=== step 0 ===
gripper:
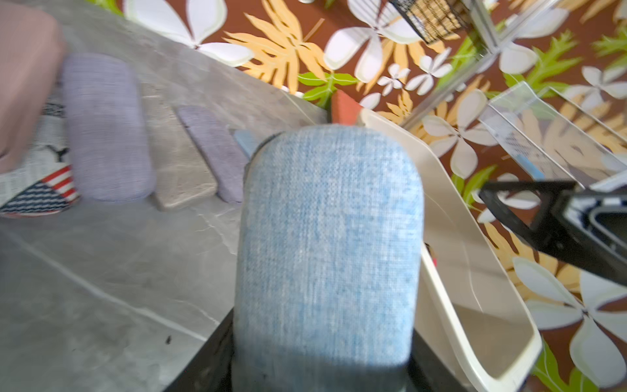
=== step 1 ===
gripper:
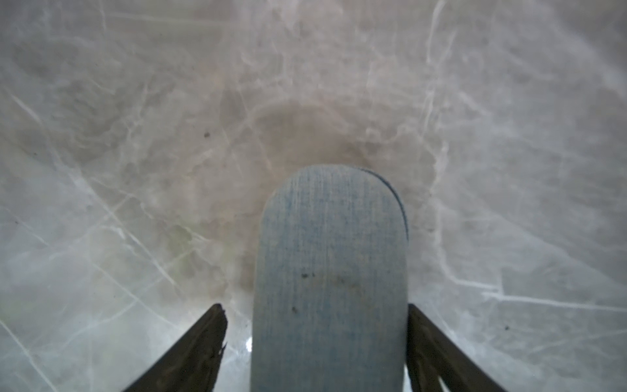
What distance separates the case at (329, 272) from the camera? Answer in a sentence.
The photo places the case at (329, 272) at a depth of 7.7 cm.
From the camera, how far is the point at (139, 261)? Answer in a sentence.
The range from the camera to the point at (139, 261) is 11.5 cm.
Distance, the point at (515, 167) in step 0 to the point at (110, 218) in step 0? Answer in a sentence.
The direct distance between the point at (515, 167) in step 0 and the point at (110, 218) in step 0 works out to 86.5 cm.
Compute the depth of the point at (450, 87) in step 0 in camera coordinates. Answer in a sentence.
The point at (450, 87) in step 0 sits 74.5 cm from the camera.
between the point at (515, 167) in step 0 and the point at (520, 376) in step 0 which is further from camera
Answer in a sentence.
Ranking the point at (515, 167) in step 0 and the point at (520, 376) in step 0 by depth, the farther comes out as the point at (515, 167) in step 0.
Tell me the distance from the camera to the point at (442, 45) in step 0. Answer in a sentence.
The camera sees the point at (442, 45) in step 0 at a depth of 62.9 cm.
